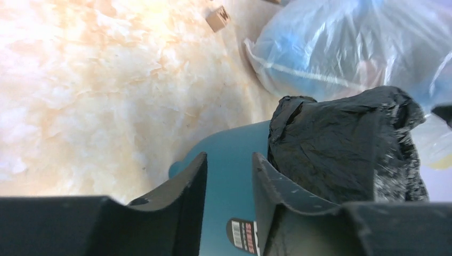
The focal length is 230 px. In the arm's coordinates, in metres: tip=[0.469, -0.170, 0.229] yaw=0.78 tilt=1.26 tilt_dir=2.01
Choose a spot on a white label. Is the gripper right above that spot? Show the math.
White label: pixel (242, 234)
Going straight down, the gripper lands at: (114, 170)
Offset right in the image ≈ 0.060 m
Offset up in the image ≈ -0.060 m
Image right, in the arm's axes = (cos(yaw), sin(yaw)) = (cos(0.78), sin(0.78)) = (0.711, 0.703)
Image up, in the arm's axes = (-sin(yaw), cos(yaw)) = (-0.703, 0.711)
Move = offset right × image right + offset up × image up = 0.060 × (0.711, 0.703) + (-0.060) × (-0.703, 0.711) = (0.085, 0.000) m
New position = tip + move = (0.469, -0.170) + (0.085, 0.000) = (0.554, -0.170) m
Length of the move = √(0.085² + 0.000²) = 0.085 m
Lined up (within 0.02 m)? 0.085 ≥ 0.02, so no
